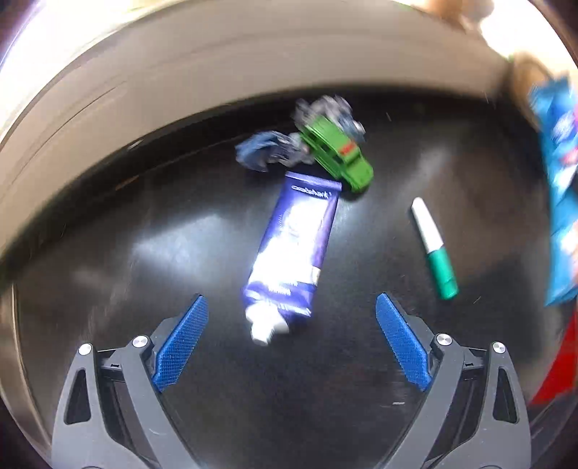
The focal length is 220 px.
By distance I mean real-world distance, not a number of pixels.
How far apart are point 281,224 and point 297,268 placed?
0.125 feet

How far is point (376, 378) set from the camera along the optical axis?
0.14 metres

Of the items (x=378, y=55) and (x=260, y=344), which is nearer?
(x=260, y=344)

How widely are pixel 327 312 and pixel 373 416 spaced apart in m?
0.11

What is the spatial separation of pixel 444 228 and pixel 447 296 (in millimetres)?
79

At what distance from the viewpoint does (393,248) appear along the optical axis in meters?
0.19

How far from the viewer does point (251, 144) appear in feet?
0.63

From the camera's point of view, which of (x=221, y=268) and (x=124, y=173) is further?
(x=124, y=173)

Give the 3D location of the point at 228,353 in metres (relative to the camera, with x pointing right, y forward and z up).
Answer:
(-0.048, 0.155, -0.093)

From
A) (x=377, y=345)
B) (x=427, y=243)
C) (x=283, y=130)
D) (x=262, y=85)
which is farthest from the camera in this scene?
(x=283, y=130)

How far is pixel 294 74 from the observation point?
205mm

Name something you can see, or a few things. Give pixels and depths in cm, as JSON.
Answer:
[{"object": "black desk", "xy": [343, 373], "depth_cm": 14.9}, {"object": "dark blue tube", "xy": [293, 249], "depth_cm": 17.0}, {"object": "green toy car", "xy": [336, 155], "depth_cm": 19.0}]

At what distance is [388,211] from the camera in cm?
20.5

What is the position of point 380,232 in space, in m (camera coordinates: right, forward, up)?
(0.085, 0.197, 0.004)

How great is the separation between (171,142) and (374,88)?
0.27 m

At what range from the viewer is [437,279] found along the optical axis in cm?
16.9

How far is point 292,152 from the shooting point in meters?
0.20

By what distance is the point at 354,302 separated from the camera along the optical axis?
0.17m
